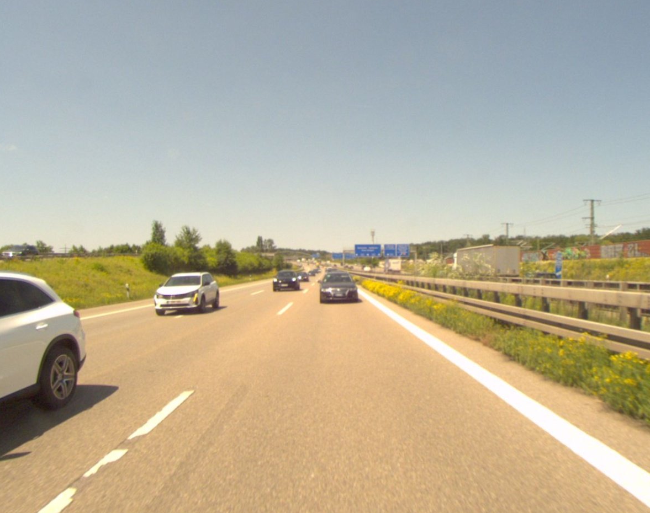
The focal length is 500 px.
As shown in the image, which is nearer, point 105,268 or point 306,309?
point 306,309

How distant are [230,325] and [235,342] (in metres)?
3.93

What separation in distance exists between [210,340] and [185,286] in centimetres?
957

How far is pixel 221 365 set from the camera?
890cm

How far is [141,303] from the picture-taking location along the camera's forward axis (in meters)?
29.1

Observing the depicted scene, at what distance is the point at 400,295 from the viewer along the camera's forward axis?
21.6m

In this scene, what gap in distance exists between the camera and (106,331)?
15268 mm

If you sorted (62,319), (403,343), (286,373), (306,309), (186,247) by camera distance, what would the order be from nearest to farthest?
1. (62,319)
2. (286,373)
3. (403,343)
4. (306,309)
5. (186,247)

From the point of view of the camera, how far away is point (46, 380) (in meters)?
5.55

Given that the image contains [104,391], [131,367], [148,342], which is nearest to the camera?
[104,391]

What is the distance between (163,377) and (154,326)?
845 cm

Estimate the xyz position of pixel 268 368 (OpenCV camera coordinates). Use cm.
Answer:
(-99, 194, 864)

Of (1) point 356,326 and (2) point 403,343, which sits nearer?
(2) point 403,343

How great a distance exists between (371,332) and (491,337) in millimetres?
3817

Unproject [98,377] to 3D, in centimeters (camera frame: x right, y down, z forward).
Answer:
(-377, 201, 827)

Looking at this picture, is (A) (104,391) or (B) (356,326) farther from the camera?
(B) (356,326)

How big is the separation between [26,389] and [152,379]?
2.87 m

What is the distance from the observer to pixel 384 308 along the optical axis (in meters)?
20.3

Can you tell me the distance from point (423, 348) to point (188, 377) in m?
4.62

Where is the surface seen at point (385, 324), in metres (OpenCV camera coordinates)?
(1.74, 1.99, 14.44)

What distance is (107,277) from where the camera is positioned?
150 ft

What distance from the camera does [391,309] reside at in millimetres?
19293

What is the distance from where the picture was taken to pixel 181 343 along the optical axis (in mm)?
11955
